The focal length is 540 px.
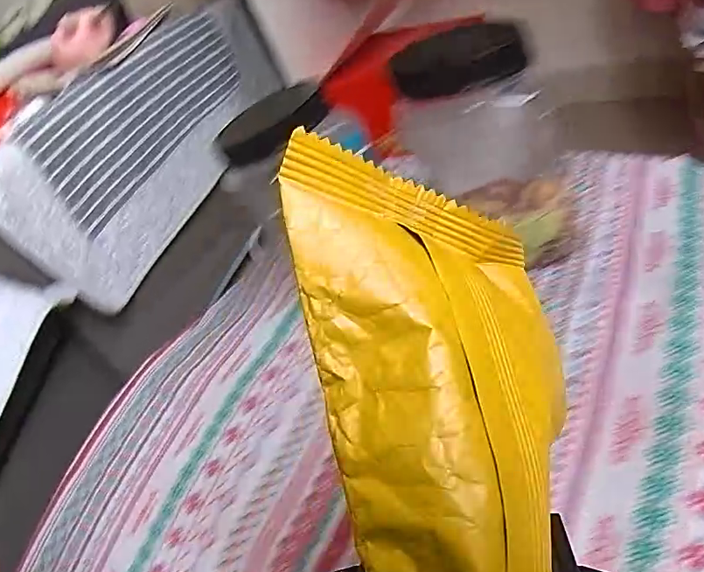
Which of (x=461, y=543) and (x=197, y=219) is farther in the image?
(x=197, y=219)

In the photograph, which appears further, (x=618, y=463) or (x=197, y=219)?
(x=197, y=219)

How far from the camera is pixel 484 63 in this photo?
0.293 m

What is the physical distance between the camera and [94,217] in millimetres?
782

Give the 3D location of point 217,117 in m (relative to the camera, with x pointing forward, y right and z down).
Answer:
(1.025, -0.278, -0.341)

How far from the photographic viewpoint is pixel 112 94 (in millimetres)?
810

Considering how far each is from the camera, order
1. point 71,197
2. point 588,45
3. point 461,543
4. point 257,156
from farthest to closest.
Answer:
point 588,45 → point 71,197 → point 257,156 → point 461,543

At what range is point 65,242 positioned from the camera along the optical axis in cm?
73.4

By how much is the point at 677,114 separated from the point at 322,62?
73.6 cm

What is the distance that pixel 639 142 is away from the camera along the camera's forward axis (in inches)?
36.98

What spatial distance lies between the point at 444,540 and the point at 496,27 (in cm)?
33.5

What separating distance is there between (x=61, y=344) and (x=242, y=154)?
531 mm

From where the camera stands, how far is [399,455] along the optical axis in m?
0.080

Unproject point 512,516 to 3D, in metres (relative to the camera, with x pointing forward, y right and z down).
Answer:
(0.079, 0.026, 0.037)

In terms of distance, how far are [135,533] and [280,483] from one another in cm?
13.8

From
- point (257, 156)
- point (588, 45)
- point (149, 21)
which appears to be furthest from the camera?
point (588, 45)

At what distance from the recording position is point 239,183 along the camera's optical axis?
1.340ft

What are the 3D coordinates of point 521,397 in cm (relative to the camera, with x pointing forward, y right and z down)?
(9.0, 3.0, 1.9)

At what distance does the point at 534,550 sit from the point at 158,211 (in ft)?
2.997

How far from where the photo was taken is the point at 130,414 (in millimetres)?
478

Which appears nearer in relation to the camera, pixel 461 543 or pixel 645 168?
pixel 461 543

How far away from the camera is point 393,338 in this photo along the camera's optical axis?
8.4 cm

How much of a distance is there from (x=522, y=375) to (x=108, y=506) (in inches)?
16.49
